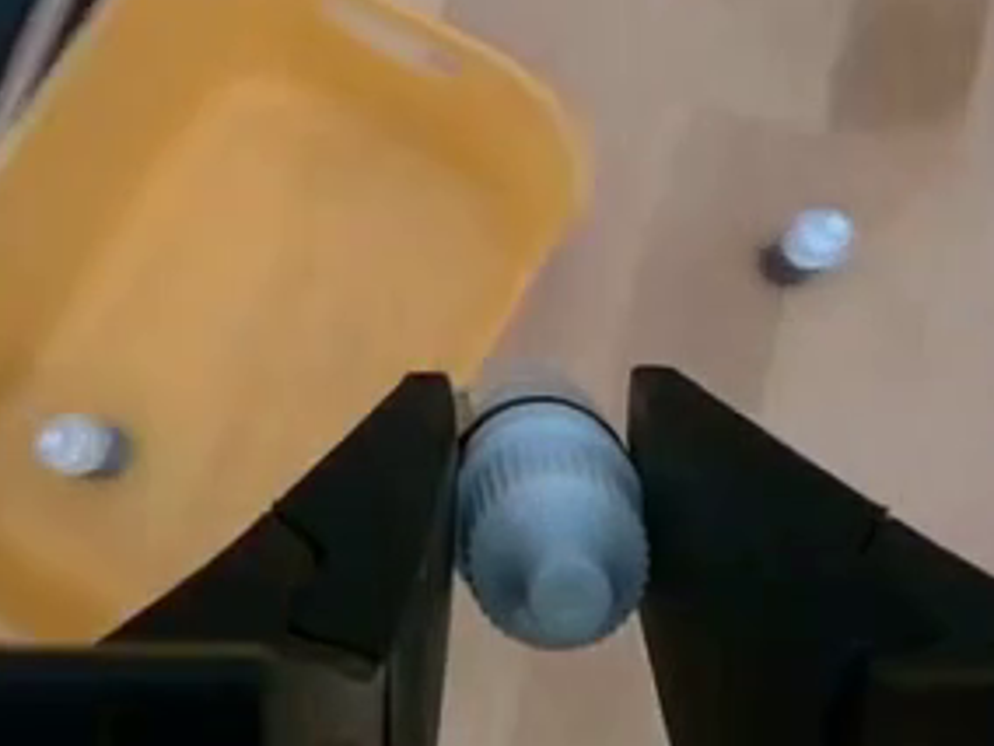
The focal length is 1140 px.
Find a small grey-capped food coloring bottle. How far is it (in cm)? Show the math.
Pixel: (551, 537)
Endpoints: (553, 397), (553, 649)
Apparent size = 649 - 397 = 252 px
Physical size ≈ 2.1 cm
Distance from the camera = focal length · physical size / apparent size = 1140 · 2.1 / 252 = 9.5 cm
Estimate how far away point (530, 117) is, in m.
0.321
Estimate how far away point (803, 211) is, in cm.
39.4
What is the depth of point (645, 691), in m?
0.351
